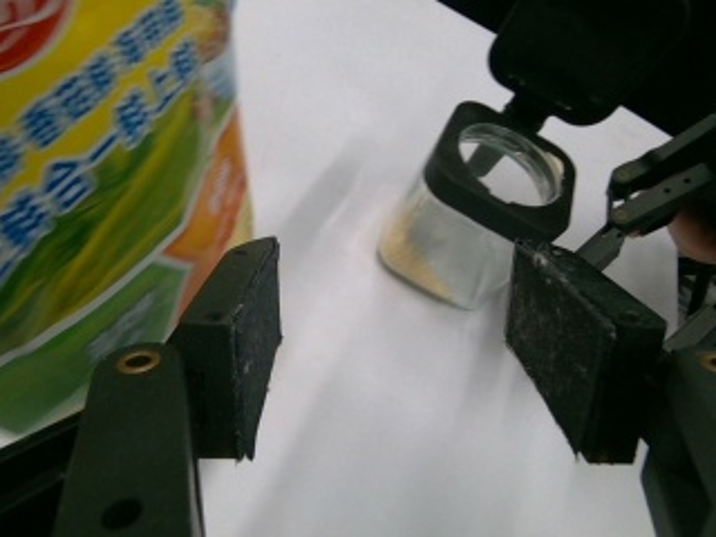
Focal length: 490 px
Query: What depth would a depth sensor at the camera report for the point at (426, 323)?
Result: 28cm
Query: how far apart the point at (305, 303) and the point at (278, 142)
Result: 12cm
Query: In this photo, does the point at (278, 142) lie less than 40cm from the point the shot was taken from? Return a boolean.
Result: True
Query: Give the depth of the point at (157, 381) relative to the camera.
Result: 7cm
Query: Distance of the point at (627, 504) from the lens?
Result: 26cm
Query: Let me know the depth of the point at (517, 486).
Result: 24cm
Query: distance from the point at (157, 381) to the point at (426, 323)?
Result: 22cm
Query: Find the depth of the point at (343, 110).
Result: 35cm
